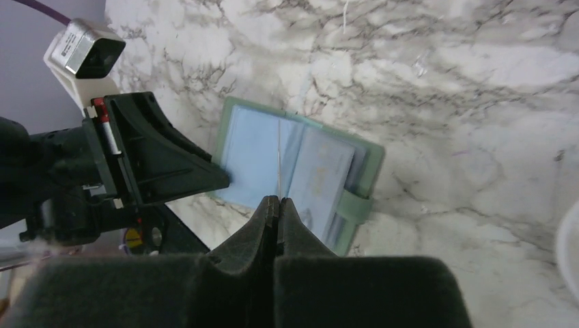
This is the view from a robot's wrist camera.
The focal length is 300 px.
Q: Can you tell me which is farther away, point column 514, row 89 or point column 211, row 181?
A: Point column 211, row 181.
Q: Please report the distance between the lens and point column 170, row 195. Give it in centimeters.
A: About 27.4 cm.
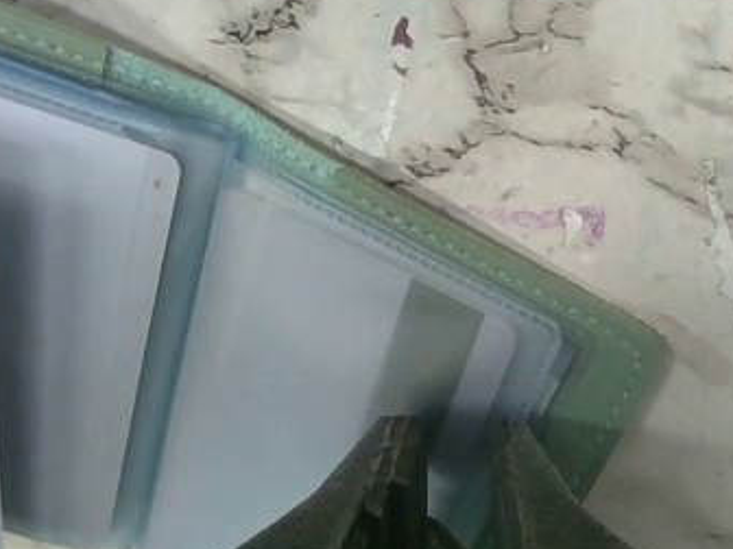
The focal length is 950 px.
Q: Can you tell me which is farther away, point column 393, row 275 or point column 195, row 541?
A: Point column 195, row 541.
Q: Please report the distance between the lens and point column 208, row 155. Give it in centimeters.
A: About 15.6 cm.
